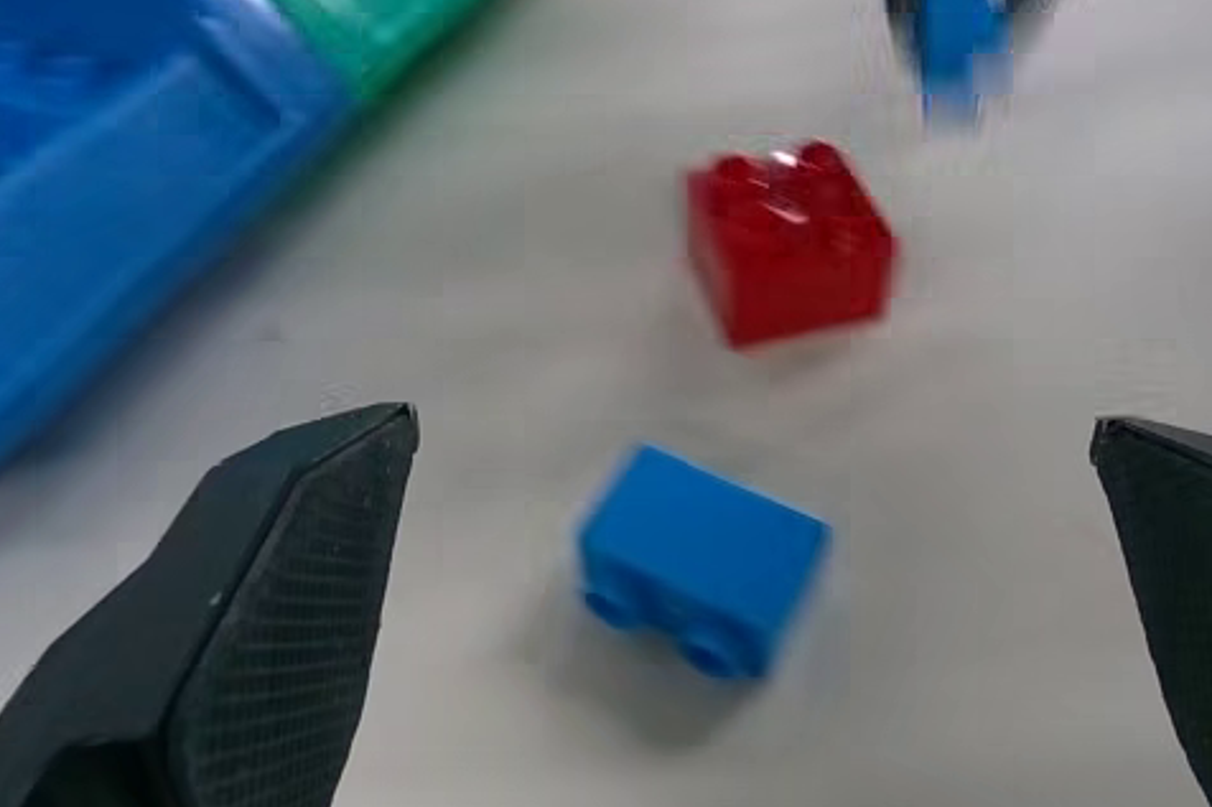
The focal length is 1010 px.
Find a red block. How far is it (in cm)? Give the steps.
Position in the image: (793, 250)
Edges: (773, 156), (811, 330)
Size in pixels = sqrt((811 - 773)^2 + (330 - 156)^2) = 178 px
Real size: about 3.4 cm
Depth = focal length * real size / size in pixels = 1010 * 3.4 / 178 = 19.3 cm
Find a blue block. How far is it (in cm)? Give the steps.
Position in the image: (701, 558)
Edges: (594, 513), (795, 613)
Size in pixels = sqrt((795 - 594)^2 + (613 - 513)^2) = 225 px
Real size: about 3.2 cm
Depth = focal length * real size / size in pixels = 1010 * 3.2 / 225 = 14.4 cm
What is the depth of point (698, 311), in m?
0.196
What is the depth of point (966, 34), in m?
0.180
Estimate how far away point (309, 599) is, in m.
0.074
